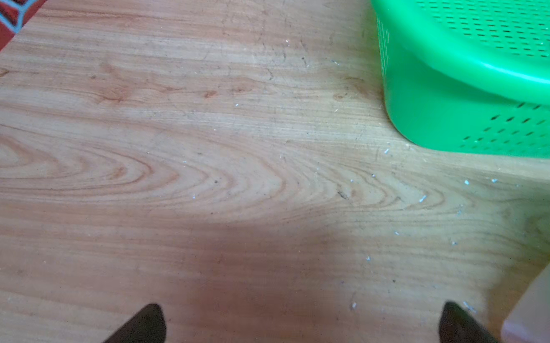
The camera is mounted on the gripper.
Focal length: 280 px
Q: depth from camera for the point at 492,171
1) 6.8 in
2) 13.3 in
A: 1) 6.8 in
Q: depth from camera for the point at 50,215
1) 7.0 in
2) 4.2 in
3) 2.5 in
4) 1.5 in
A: 1) 7.0 in
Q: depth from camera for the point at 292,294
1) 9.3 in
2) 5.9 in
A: 2) 5.9 in
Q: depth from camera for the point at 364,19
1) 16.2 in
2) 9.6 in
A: 2) 9.6 in
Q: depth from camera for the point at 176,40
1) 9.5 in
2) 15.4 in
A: 1) 9.5 in
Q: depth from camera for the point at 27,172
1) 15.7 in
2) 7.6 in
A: 2) 7.6 in
